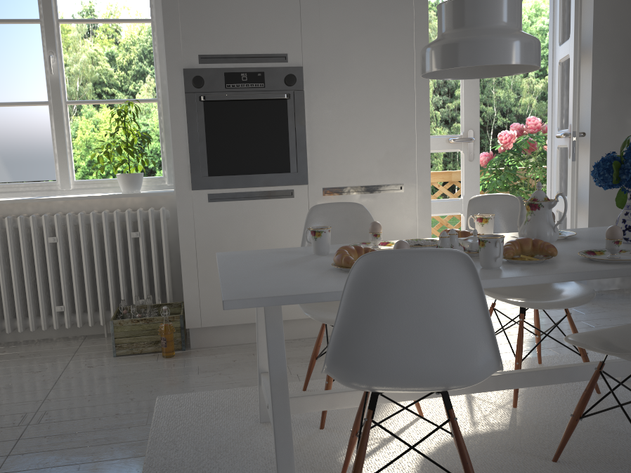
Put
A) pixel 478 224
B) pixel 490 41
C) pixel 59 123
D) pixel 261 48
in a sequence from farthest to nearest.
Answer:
pixel 59 123 > pixel 261 48 > pixel 478 224 > pixel 490 41

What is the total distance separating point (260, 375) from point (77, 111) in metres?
10.2

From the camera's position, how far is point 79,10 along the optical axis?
1106cm

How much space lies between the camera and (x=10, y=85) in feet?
12.0

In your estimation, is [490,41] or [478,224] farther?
[478,224]

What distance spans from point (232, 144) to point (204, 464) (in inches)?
67.1

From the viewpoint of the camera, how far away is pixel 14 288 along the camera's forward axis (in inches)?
137

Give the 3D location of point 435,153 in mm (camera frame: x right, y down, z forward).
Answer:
(2554, -1773, 13297)

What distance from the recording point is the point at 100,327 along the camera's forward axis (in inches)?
147

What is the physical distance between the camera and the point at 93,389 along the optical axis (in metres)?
2.81

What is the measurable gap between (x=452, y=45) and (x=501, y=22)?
166 millimetres

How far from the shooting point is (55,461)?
2.14 metres

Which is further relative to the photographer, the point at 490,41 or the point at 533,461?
the point at 533,461

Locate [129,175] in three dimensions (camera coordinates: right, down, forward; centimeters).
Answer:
(-107, -35, 358)

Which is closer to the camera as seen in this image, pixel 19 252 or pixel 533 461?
pixel 533 461

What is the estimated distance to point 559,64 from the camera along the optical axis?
167 inches

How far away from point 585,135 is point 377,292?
3.04m

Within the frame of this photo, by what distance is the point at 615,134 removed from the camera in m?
4.16

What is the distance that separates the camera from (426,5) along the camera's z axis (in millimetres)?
3318

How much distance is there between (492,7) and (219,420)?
5.73 ft

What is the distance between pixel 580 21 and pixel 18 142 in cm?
343

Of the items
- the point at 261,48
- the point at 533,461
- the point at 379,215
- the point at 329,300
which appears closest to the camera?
the point at 329,300

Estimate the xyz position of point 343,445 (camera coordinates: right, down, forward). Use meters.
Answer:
(0.10, 0.73, 2.15)
